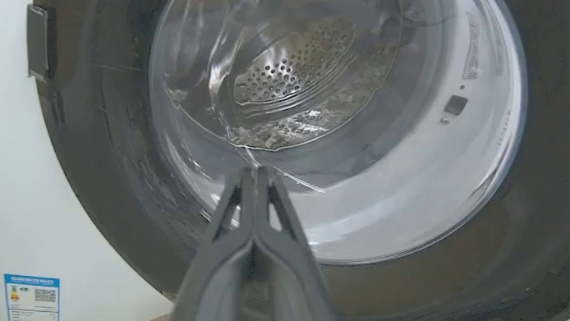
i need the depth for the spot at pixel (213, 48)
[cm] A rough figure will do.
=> 43
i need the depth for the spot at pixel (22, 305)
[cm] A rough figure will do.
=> 53
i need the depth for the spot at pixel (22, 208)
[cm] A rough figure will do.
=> 45
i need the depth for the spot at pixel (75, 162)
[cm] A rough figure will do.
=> 39
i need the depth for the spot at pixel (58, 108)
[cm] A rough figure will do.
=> 36
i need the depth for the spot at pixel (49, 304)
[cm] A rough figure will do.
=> 54
